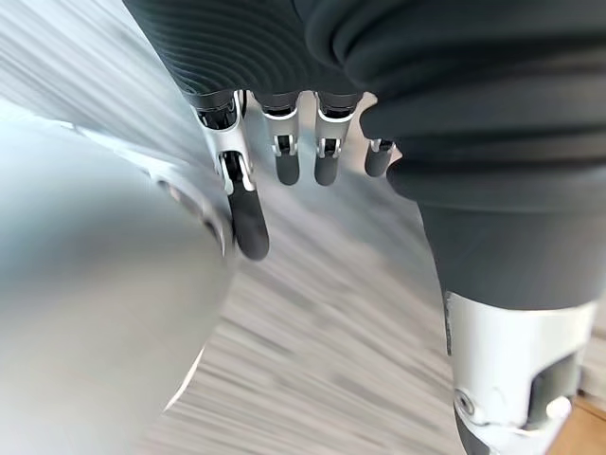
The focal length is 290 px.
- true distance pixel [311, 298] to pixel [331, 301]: 5 cm
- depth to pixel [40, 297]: 16 cm
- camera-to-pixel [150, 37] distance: 8 cm
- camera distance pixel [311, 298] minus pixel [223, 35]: 59 cm
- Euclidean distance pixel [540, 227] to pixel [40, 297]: 23 cm
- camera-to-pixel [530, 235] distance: 6 cm
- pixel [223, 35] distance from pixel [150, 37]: 2 cm
